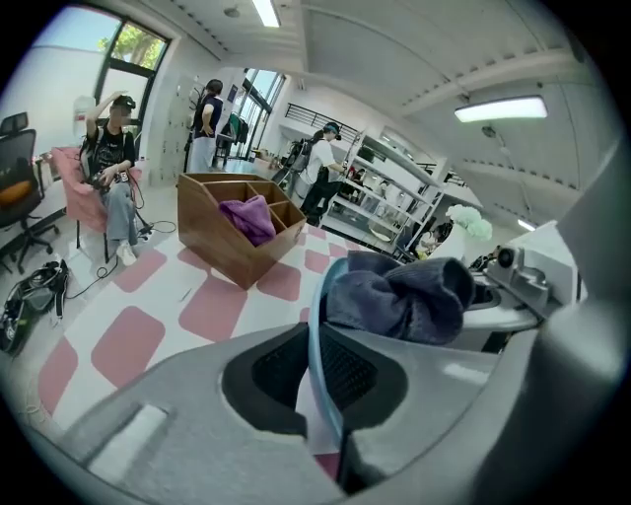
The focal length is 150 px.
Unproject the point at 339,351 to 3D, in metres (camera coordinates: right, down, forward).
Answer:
(0.016, 0.058, 0.076)

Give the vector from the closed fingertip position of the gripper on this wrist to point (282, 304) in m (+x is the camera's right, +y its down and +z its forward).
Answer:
(-0.050, 0.026, 0.100)

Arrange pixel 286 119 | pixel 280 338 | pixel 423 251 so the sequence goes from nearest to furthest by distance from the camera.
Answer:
pixel 280 338 < pixel 423 251 < pixel 286 119

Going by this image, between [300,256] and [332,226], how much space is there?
2672mm

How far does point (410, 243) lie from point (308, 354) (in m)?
3.439

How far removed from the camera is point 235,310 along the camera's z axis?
0.563 ft

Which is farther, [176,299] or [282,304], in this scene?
[282,304]

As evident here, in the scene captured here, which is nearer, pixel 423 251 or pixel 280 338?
pixel 280 338

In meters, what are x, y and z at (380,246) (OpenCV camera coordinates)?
(1.449, -0.089, 2.995)

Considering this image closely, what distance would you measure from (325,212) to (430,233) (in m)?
2.366

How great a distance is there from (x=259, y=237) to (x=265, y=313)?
102 mm

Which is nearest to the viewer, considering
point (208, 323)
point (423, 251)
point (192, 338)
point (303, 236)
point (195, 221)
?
point (192, 338)

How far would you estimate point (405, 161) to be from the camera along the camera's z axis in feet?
7.093

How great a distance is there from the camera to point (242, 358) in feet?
0.180

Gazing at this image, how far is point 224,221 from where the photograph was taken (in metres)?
0.164

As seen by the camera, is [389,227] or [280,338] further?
[389,227]

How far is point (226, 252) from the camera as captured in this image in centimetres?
18.4

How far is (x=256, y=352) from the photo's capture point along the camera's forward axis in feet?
0.202

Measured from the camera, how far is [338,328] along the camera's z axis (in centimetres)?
9.7

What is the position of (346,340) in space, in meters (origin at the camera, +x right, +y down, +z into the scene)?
(0.020, 0.053, 0.078)

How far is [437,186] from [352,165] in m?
1.912

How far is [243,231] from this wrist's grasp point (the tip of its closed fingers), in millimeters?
134

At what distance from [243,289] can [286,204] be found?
0.205 m

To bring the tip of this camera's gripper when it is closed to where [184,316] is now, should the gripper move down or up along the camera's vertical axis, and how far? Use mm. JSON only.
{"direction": "down", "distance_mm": 22}

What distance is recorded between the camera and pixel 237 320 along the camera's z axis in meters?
0.162

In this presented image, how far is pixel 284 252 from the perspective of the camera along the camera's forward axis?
0.304 meters

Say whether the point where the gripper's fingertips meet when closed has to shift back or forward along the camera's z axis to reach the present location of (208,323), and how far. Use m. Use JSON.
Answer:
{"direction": "forward", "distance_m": 0.032}
